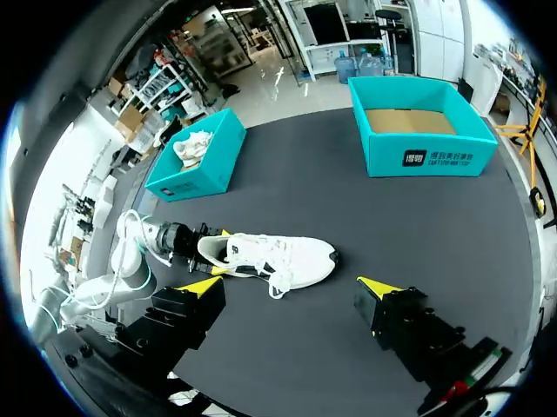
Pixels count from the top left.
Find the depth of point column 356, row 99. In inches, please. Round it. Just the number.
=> 15
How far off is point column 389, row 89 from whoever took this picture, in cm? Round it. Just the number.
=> 42
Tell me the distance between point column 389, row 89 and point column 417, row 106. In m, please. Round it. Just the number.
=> 0.13
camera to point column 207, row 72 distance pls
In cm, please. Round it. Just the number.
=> 241
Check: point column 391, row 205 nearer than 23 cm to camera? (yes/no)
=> No.
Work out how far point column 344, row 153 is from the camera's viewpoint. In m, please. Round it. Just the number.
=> 0.48
